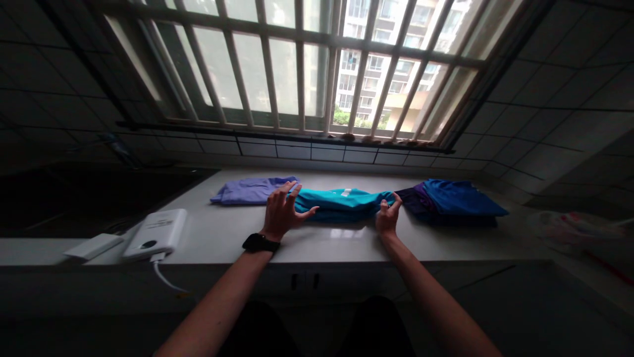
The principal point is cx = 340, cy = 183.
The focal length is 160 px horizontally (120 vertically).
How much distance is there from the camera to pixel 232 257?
333mm

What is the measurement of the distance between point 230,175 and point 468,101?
3.238ft

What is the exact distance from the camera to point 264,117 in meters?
0.603

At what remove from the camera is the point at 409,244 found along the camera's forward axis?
0.450 meters

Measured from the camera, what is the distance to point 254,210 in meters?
0.464

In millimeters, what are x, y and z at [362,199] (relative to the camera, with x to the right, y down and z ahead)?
(62, 60, 444)

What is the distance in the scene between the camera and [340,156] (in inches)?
28.45

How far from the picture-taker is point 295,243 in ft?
1.235

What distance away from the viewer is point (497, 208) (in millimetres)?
469

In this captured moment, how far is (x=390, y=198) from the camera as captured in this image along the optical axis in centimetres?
45.1

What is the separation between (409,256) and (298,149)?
630 mm

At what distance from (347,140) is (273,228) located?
0.529 m

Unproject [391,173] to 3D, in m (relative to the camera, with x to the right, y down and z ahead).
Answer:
(0.270, -0.068, 0.822)

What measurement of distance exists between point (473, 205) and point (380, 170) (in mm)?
416

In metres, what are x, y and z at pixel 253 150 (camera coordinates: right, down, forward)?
(-0.377, -0.189, 0.669)

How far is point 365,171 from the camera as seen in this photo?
793 millimetres

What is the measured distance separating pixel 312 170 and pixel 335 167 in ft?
0.368
